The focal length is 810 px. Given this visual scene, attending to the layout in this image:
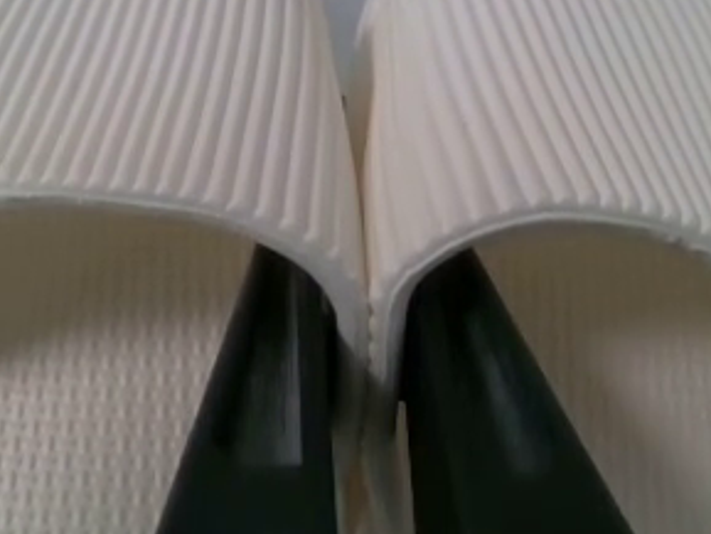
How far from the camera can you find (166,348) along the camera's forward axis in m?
0.132

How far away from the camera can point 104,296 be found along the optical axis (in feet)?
0.442

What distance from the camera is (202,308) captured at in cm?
13.6

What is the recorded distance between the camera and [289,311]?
9.5 cm

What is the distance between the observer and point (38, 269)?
0.134m

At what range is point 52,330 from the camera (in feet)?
0.428

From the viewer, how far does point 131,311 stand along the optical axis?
0.440ft

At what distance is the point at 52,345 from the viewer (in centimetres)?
12.9

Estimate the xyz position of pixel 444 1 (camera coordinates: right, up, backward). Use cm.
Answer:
(1.5, 4.5, -13.7)

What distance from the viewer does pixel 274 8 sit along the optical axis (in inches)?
5.33
